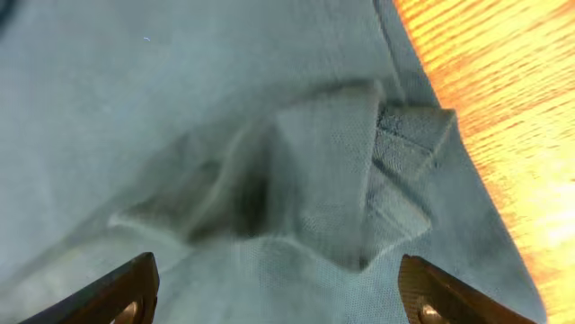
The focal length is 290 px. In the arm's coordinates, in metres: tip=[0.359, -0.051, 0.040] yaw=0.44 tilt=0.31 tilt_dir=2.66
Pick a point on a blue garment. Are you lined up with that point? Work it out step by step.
Blue garment: at (222, 143)
Where the gripper would land: (302, 219)
Error right in the picture: about -0.041 m
Error up in the picture: about 0.033 m
Picture right, in the arm's axes = (cos(yaw), sin(yaw)) = (cos(0.44), sin(0.44)) = (0.905, 0.426)
Picture up, in the arm's axes = (-sin(yaw), cos(yaw)) = (-0.426, 0.905)
Move = error right * picture right + error up * picture up = -0.041 * (0.905, 0.426) + 0.033 * (-0.426, 0.905) = (-0.051, 0.012) m
New position = tip + move = (0.359, -0.051) + (-0.051, 0.012) = (0.308, -0.039) m
Distance to move = sqrt((-0.051)^2 + 0.012^2) = 0.052 m
Lined up (within 0.02 m)? 0.052 >= 0.02, so no
